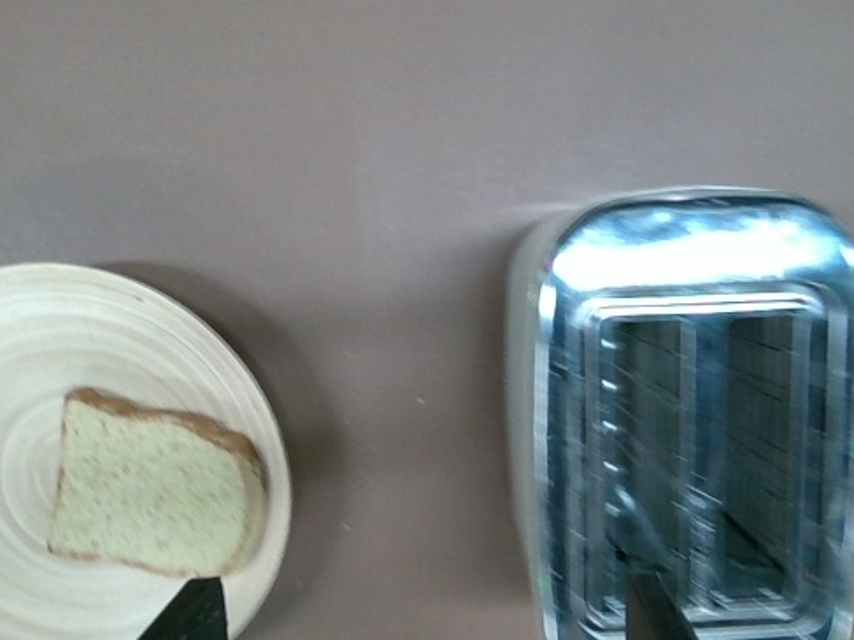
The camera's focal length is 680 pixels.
- Is the toaster lost if only the right half of the frame is kept?
= no
- Measuring sideways from the toaster, which edge of the frame, left or right, could a ruler reach in the shortest distance?
= right
